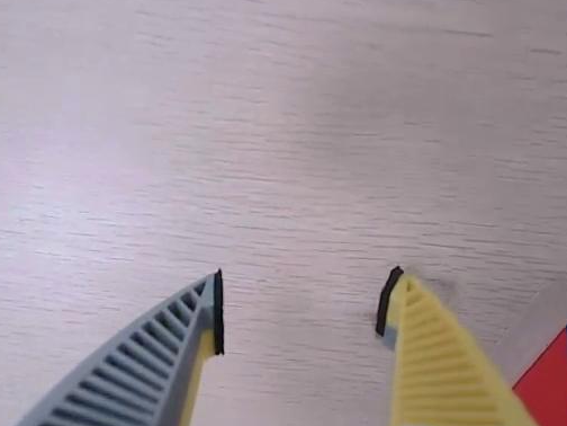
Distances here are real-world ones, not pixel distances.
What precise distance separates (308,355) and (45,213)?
0.10m

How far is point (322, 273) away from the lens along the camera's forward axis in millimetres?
176

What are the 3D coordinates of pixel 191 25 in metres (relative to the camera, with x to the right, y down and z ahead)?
(-0.027, -0.056, 0.151)

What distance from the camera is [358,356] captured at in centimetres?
18.9

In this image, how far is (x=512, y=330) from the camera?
0.616ft

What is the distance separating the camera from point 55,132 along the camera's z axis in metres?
0.16

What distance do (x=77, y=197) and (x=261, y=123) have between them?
66 millimetres

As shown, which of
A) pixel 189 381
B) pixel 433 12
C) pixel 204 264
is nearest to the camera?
pixel 189 381

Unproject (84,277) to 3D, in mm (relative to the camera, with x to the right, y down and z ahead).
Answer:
(-69, 23, 174)

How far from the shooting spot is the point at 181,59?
15.4 centimetres

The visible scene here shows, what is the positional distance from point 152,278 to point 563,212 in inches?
5.42

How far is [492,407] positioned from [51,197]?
0.14 metres

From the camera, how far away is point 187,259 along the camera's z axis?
0.17 meters

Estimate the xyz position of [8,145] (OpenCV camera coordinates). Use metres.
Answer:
(-0.088, -0.022, 0.159)

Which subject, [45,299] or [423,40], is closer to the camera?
[423,40]

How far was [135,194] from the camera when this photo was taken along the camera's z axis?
16.7 cm

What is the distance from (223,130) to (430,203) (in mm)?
71

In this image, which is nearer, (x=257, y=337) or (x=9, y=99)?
(x=9, y=99)

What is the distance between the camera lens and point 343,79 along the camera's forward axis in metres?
0.16

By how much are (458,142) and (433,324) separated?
7.2cm

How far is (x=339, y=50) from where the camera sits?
6.10 inches

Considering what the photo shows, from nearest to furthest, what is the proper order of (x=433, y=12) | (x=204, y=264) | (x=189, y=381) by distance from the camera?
1. (x=189, y=381)
2. (x=433, y=12)
3. (x=204, y=264)

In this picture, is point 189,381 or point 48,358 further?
point 48,358
